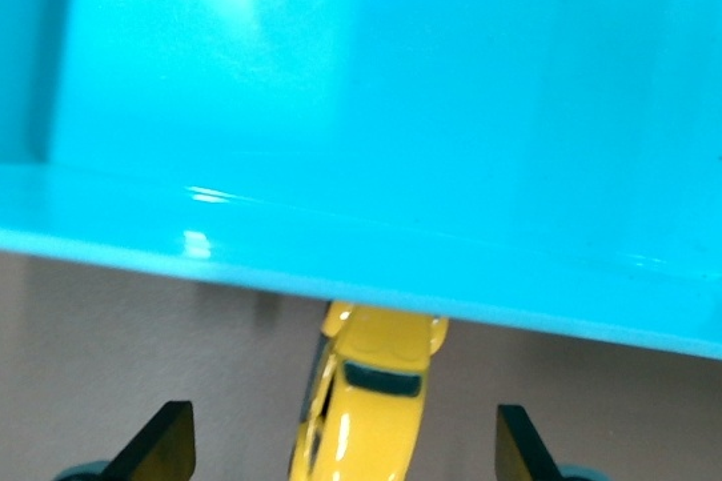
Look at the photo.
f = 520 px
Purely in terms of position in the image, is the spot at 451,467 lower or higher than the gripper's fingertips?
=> lower
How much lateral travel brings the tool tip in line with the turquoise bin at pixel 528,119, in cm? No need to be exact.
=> right by 7 cm
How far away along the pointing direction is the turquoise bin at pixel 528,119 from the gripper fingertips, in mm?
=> approximately 65 mm
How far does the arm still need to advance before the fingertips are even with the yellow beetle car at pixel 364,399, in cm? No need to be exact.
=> approximately 2 cm
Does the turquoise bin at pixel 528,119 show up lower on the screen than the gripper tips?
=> no
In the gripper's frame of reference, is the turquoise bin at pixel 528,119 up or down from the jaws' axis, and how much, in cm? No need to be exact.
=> up by 10 cm
